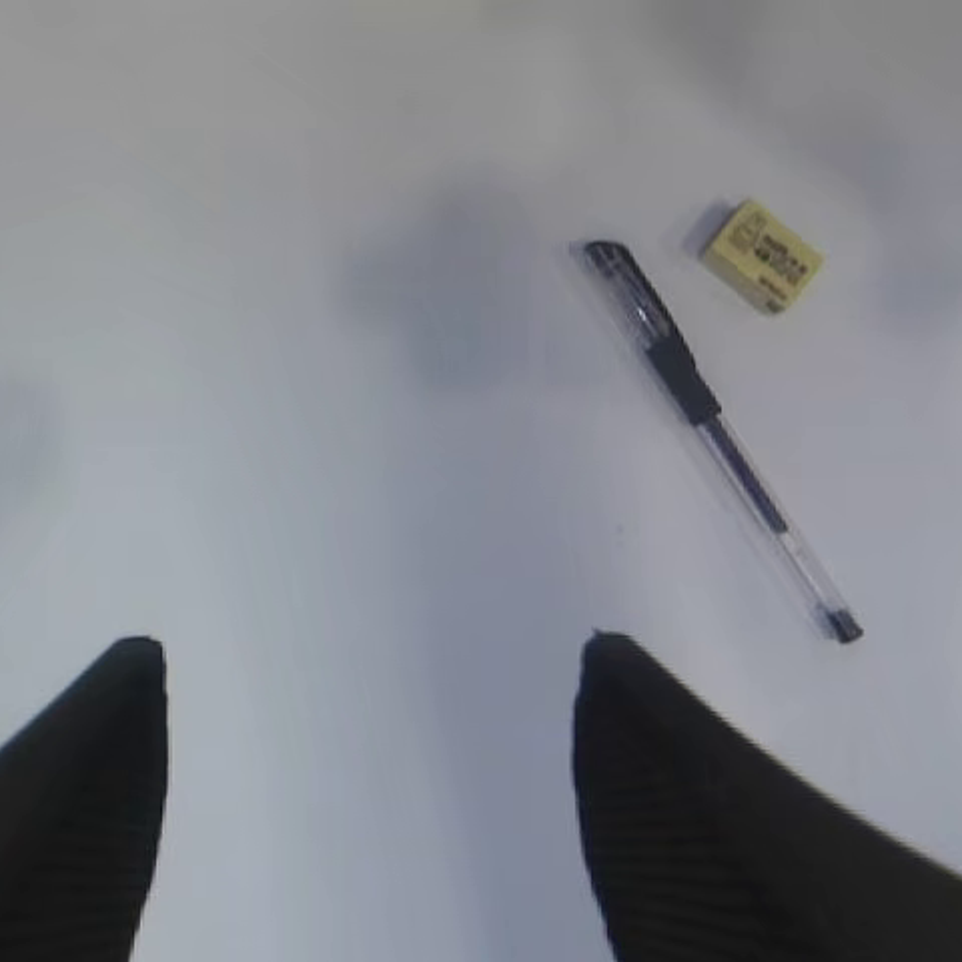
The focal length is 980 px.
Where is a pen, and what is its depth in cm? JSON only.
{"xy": [648, 319], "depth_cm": 31.9}
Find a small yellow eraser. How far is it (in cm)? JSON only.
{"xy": [764, 261], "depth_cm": 31.9}
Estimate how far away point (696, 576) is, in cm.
32.0
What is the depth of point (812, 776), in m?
0.32
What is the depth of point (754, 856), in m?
0.07
